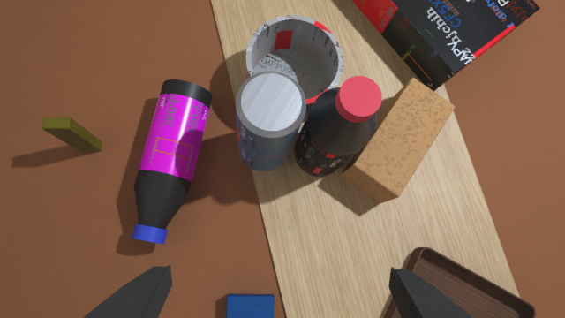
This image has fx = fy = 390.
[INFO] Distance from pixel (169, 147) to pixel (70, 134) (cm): 9
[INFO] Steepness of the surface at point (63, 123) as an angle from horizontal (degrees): 2
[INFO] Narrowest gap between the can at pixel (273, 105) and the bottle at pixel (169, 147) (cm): 3
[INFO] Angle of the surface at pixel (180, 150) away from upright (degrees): 60
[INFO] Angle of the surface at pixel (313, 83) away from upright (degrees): 90
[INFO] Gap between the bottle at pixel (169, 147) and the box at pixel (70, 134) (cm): 5
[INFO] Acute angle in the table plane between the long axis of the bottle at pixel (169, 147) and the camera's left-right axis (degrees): 79
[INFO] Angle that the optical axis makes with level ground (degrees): 76
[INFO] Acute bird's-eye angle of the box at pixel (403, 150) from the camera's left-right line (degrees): 55
